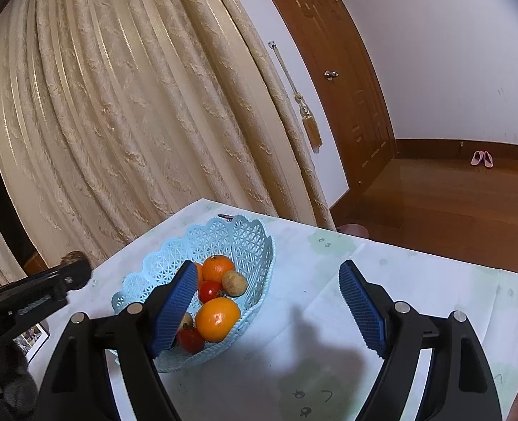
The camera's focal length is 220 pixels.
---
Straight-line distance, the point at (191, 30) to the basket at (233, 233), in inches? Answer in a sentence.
The vector from the point at (191, 30) to the basket at (233, 233) has a length of 35.0 in.

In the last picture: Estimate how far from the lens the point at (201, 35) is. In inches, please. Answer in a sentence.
The distance from the camera to the point at (201, 35) is 26.7 in.

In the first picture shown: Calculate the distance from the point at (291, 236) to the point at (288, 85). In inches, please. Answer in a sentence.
The distance separating the point at (291, 236) and the point at (288, 85) is roughly 41.7 in.

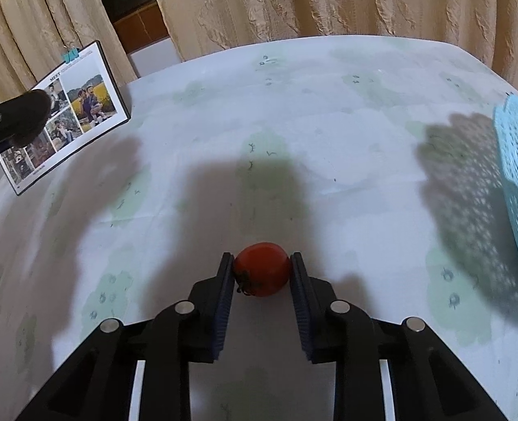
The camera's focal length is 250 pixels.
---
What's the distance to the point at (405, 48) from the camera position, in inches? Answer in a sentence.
The distance from the camera to the point at (405, 48) comes out to 10.8 in.

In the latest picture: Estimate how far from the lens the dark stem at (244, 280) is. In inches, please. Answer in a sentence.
The dark stem at (244, 280) lies at roughly 4.4 in from the camera.

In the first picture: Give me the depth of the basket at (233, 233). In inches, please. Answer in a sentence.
The range from the camera to the basket at (233, 233) is 10.6 in.

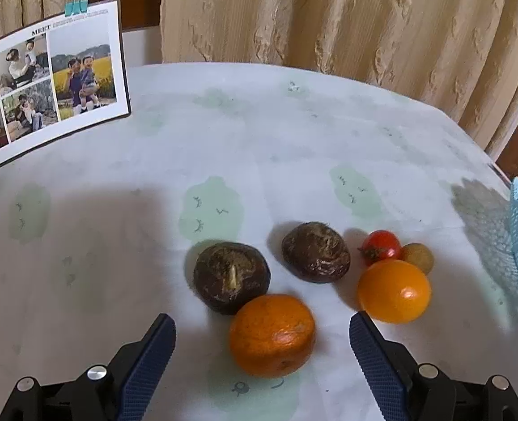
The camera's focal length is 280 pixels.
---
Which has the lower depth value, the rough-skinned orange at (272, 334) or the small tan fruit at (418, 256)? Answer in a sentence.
Of the rough-skinned orange at (272, 334) and the small tan fruit at (418, 256), nearest the camera position is the rough-skinned orange.

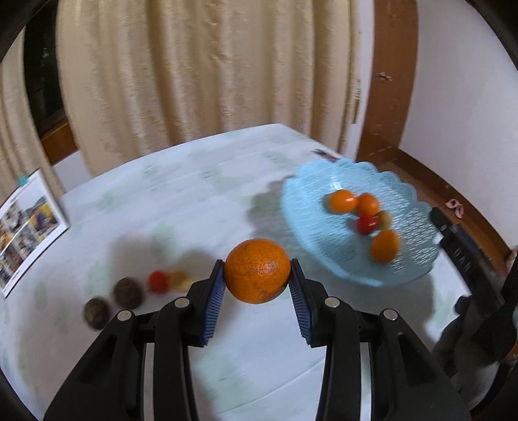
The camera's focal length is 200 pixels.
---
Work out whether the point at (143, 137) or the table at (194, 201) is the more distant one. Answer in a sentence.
Out of the point at (143, 137) and the table at (194, 201), the one further from the camera is the point at (143, 137).

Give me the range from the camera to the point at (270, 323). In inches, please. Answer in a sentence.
Relative to the camera, the point at (270, 323) sits at a depth of 6.8 in.

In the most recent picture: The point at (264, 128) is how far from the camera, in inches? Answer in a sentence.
The camera is separated from the point at (264, 128) by 19.7 in.

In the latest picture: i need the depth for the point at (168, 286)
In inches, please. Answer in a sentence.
The point at (168, 286) is at a depth of 7.2 in.

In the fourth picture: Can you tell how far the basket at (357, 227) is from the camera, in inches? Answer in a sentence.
The camera sees the basket at (357, 227) at a depth of 9.6 in.

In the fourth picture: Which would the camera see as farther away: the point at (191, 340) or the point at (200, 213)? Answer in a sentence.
When the point at (191, 340) and the point at (200, 213) are compared by camera distance, the farther is the point at (200, 213).

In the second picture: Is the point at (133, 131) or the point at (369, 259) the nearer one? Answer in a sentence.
Measured from the camera, the closer of the point at (133, 131) and the point at (369, 259) is the point at (369, 259).

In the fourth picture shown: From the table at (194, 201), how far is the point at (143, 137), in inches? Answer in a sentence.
The table at (194, 201) and the point at (143, 137) sit about 13.9 in from each other.

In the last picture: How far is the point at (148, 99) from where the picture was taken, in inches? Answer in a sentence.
The depth of the point at (148, 99) is 19.7 in.

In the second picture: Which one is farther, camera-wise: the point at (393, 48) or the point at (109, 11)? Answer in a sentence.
Looking at the point at (393, 48) and the point at (109, 11), the one further back is the point at (109, 11).

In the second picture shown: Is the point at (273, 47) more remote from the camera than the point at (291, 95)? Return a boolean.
True

